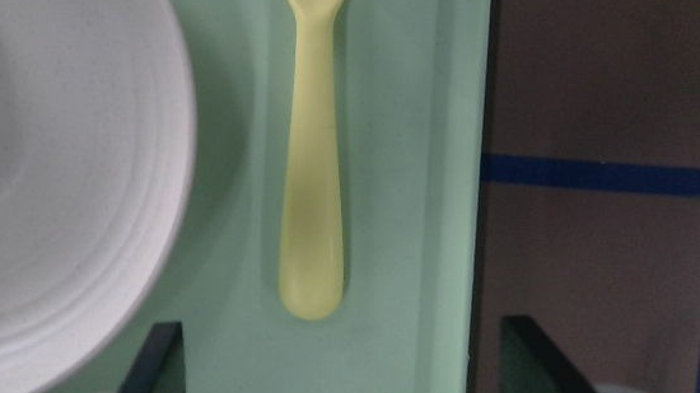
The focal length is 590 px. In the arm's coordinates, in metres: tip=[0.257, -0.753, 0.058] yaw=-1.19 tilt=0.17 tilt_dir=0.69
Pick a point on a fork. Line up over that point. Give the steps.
Fork: pixel (313, 75)
Going straight down, the gripper lands at: (338, 300)
Gap right in the picture ≈ -0.006 m
Gap up in the picture ≈ 0.078 m
Picture right, in the arm's axes = (cos(yaw), sin(yaw)) = (cos(-1.19), sin(-1.19)) = (0.372, -0.928)
Picture up, in the arm's axes = (-sin(yaw), cos(yaw)) = (0.928, 0.372)
Move = gap right · picture right + gap up · picture up = -0.006 · (0.372, -0.928) + 0.078 · (0.928, 0.372) = (0.070, 0.035) m
Target = tip + move = (0.257, -0.753) + (0.070, 0.035) = (0.327, -0.718) m
Length of the move = √(0.070² + 0.035²) = 0.078 m
Already lined up (within 0.02 m)? 0.078 ≥ 0.02, so no
